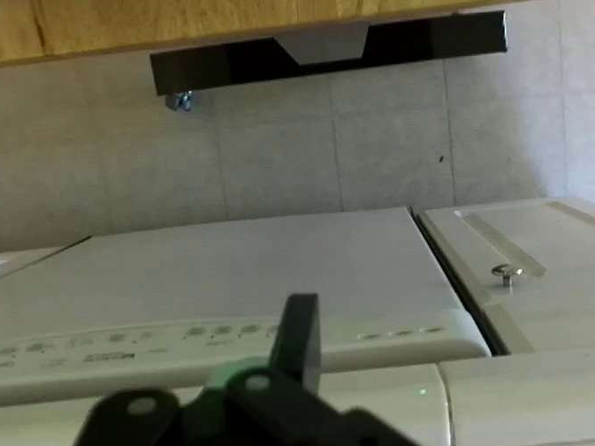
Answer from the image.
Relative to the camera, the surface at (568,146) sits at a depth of 123.2 centimetres.
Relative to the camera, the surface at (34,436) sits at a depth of 40.7 centimetres.
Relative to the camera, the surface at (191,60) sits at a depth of 122.4 centimetres.
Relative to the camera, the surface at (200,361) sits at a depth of 47.5 centimetres.
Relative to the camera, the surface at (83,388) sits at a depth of 46.2 centimetres.
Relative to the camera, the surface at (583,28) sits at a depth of 118.6 centimetres.
